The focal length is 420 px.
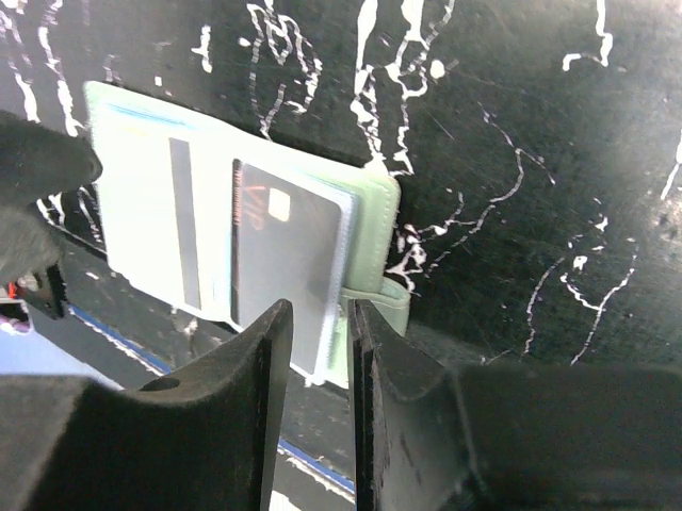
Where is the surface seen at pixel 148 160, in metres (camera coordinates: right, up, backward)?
(-0.087, 0.045, -0.187)

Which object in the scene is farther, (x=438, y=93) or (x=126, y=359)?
(x=126, y=359)

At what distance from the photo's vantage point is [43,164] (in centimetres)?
14.5

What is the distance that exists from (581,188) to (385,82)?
0.07 metres

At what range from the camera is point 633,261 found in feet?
0.40

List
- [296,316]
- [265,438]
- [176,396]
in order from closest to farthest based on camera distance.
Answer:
1. [176,396]
2. [265,438]
3. [296,316]

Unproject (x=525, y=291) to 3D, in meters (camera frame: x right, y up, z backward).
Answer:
(0.062, -0.011, -0.140)

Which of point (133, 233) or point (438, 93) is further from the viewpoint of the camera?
point (133, 233)

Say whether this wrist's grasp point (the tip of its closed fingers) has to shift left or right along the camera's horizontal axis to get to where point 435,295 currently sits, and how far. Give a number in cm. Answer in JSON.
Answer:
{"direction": "right", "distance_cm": 4.3}

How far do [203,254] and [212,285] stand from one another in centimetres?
1.6

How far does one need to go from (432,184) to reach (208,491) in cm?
11.1

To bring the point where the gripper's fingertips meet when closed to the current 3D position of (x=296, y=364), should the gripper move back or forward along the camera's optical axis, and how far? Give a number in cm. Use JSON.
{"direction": "forward", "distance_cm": 4.1}

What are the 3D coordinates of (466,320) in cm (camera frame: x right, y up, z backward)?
(4.6, -2.3, -15.6)

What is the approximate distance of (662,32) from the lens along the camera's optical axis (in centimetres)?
9.8

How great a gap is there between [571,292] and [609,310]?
0.039 feet

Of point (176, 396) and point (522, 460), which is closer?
point (522, 460)

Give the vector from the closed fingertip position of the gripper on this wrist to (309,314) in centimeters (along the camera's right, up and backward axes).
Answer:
(-0.5, -0.6, -2.4)

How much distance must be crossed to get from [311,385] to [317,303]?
70mm

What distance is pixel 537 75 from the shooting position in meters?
0.11

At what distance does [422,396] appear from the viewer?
0.04 meters

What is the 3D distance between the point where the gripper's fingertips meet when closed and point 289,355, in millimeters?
21

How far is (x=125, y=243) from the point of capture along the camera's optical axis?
8.78 inches

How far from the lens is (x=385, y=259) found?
0.15 metres

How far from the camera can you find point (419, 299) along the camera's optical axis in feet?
0.53

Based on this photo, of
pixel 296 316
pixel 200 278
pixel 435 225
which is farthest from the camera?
pixel 200 278

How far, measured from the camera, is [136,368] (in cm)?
29.8
